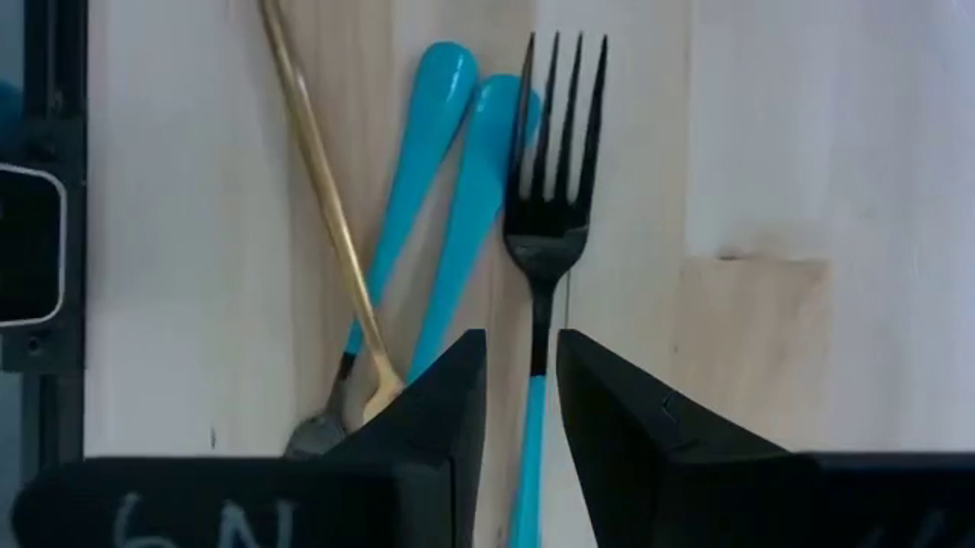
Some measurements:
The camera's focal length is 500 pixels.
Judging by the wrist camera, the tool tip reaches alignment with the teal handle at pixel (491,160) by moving up.
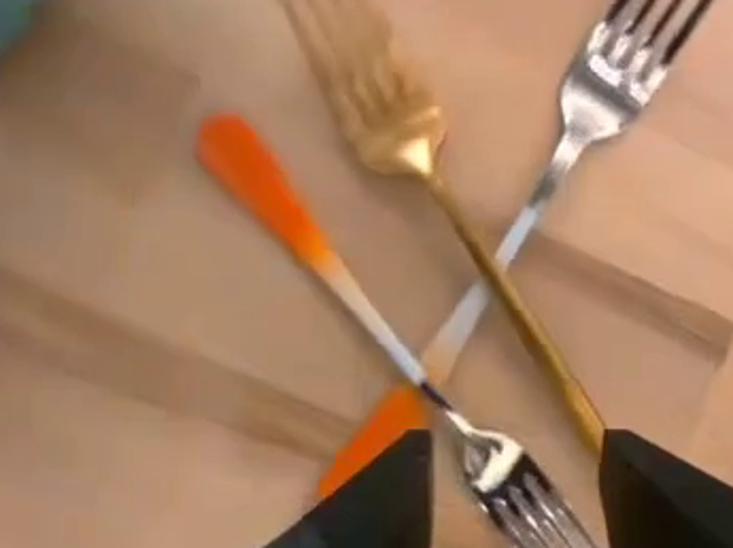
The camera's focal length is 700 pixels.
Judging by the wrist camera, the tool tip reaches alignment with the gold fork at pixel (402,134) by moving up.
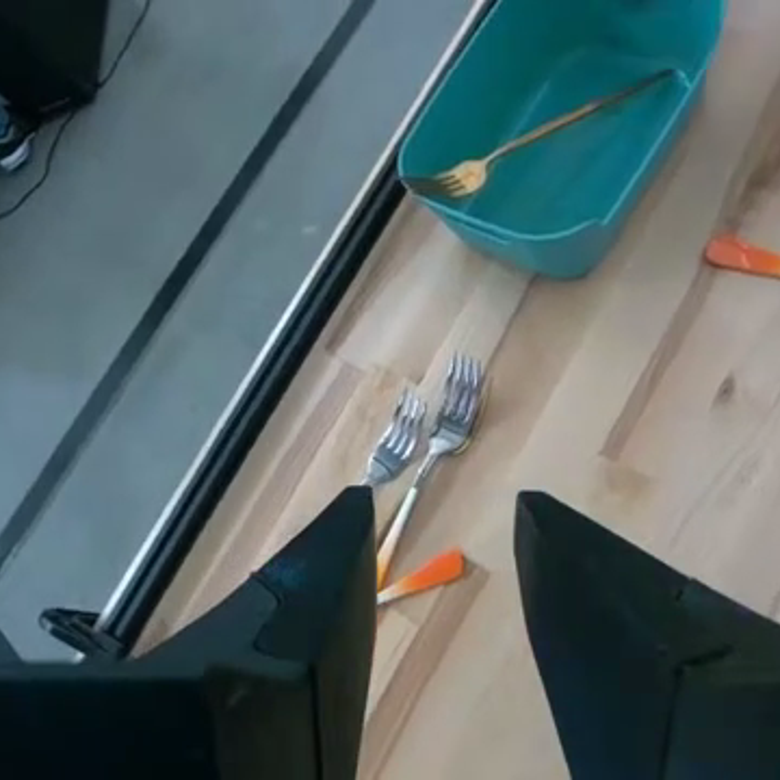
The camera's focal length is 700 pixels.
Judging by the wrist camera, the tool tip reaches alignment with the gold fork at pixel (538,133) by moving up.
